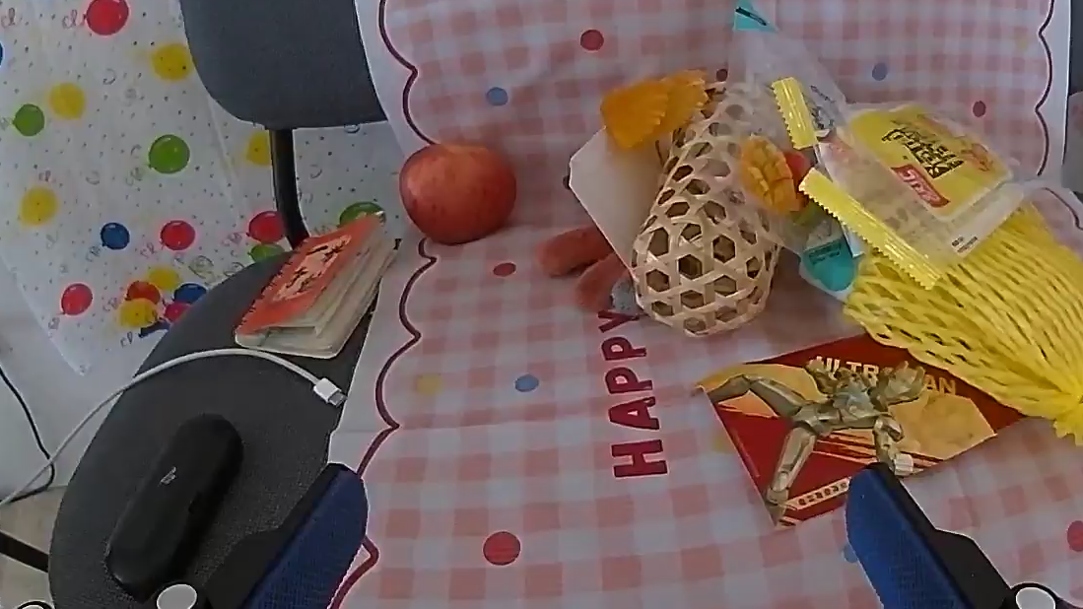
- The red apple near (x=456, y=189) width (mm)?
= 81
- Along the viewing direction, how far away is the red apple near (x=456, y=189) (mm)?
= 387
- how far the woven bamboo basket near (x=703, y=260) from the small book near (x=319, y=296)
[mm]
= 217
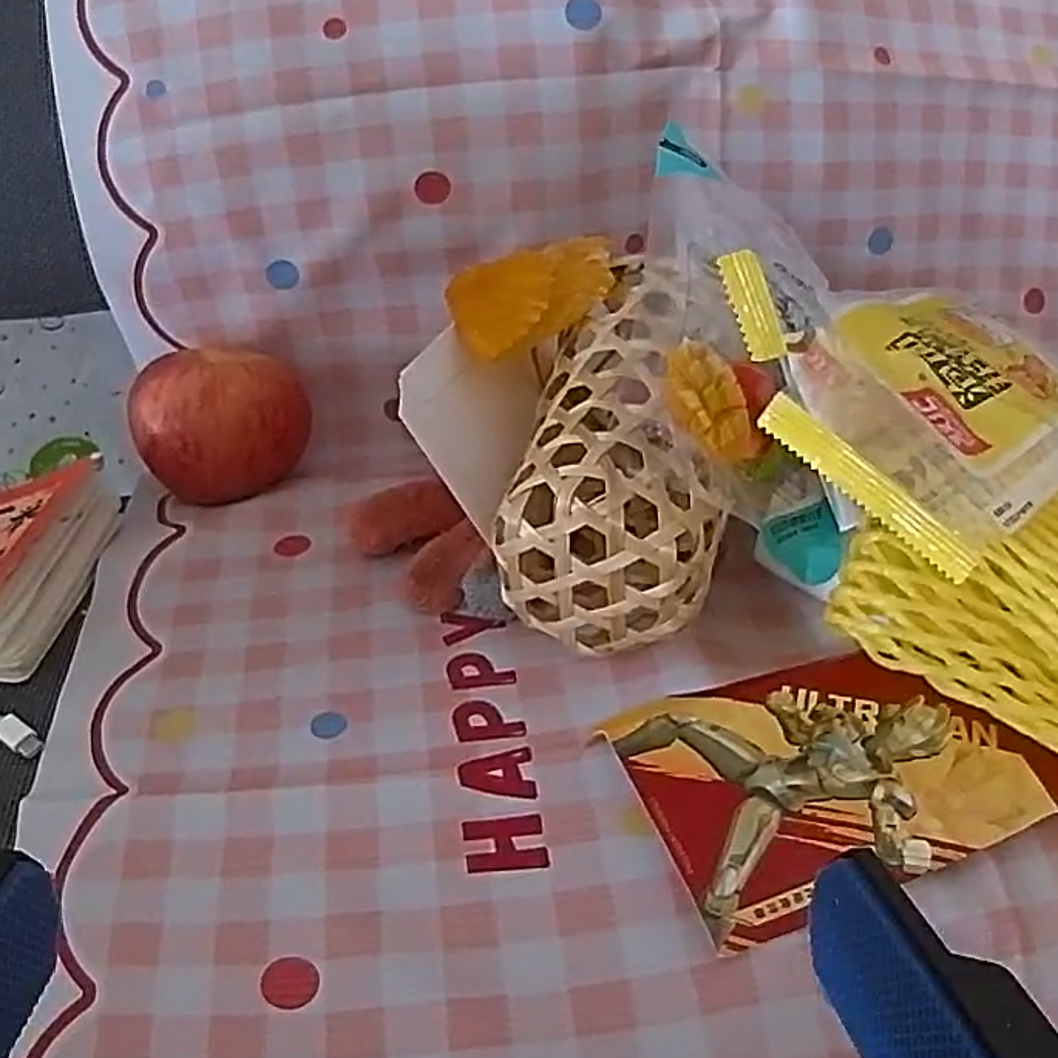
- Along the viewing direction, how far away is the woven bamboo basket near (x=612, y=518) (mm)?
= 259
- how far the red apple near (x=217, y=420) from the woven bamboo basket near (x=612, y=518)
[mm]
= 196
